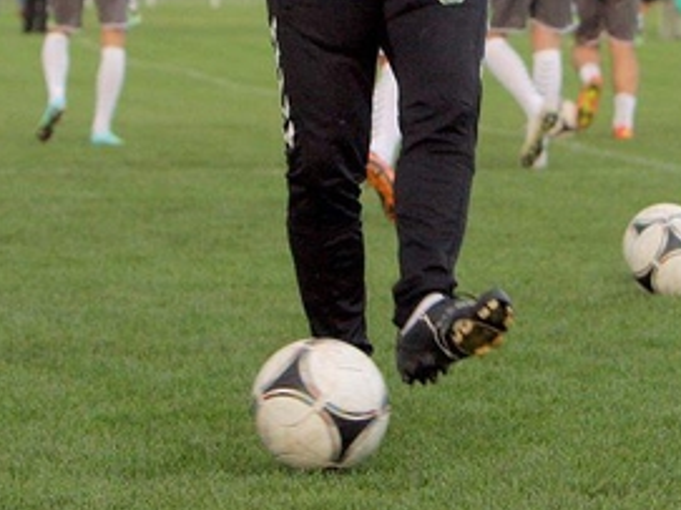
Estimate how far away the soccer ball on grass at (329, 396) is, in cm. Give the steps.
Endpoints: (252, 404), (391, 404)
Real size ≈ 30.3 cm
Apparent size = 391 − 252 = 139 px
Focal length ≈ 2470 px
Distance from the camera = focal length × real size ÷ apparent size = 2470 × 30.3 ÷ 139 = 538.4 cm
